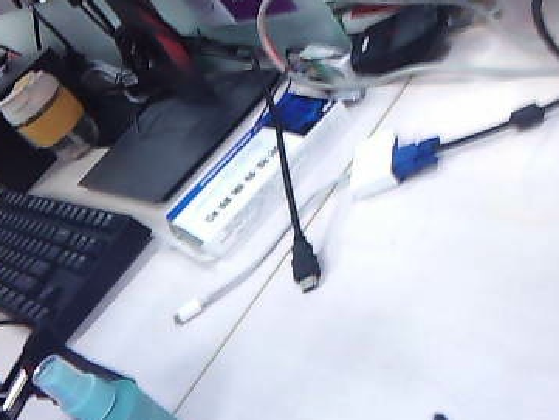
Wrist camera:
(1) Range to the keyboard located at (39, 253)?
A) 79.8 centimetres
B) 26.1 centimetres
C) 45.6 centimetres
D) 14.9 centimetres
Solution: A) 79.8 centimetres
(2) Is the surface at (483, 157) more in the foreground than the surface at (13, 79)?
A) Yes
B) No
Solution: A) Yes
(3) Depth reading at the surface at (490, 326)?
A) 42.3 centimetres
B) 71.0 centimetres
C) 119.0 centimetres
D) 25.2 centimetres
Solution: A) 42.3 centimetres
